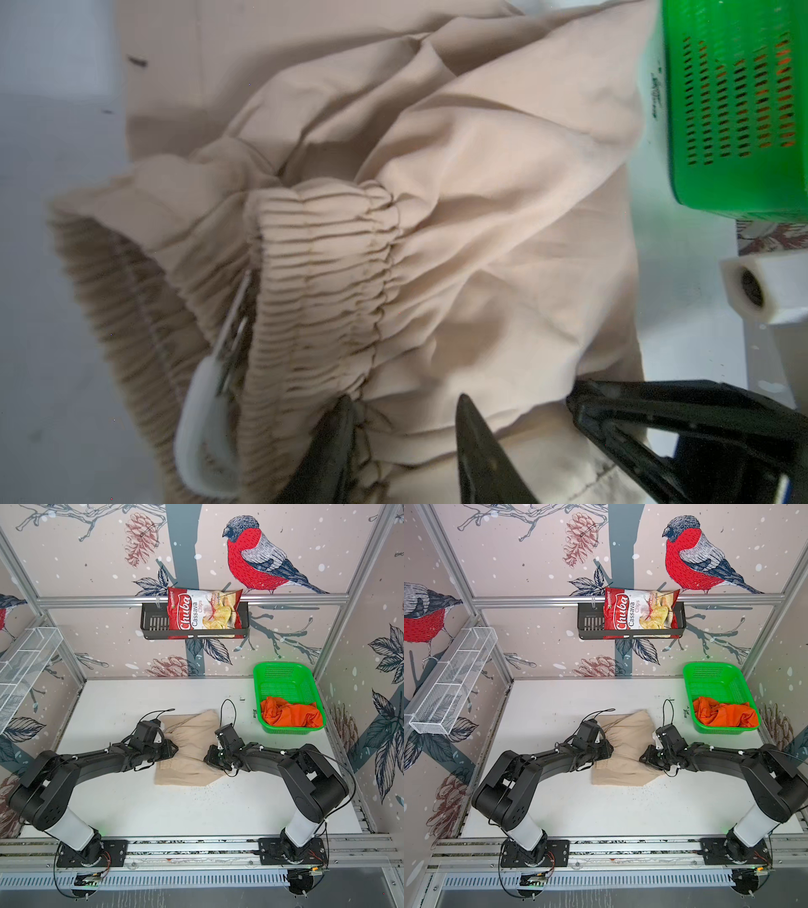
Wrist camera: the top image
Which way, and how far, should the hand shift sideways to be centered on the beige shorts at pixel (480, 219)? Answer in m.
right by 0.031 m
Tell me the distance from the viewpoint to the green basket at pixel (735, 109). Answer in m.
0.262 m
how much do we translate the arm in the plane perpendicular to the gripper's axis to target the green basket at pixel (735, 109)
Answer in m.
right by 0.313 m, then up by 0.075 m
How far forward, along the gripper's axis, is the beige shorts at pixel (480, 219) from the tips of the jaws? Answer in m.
0.038 m
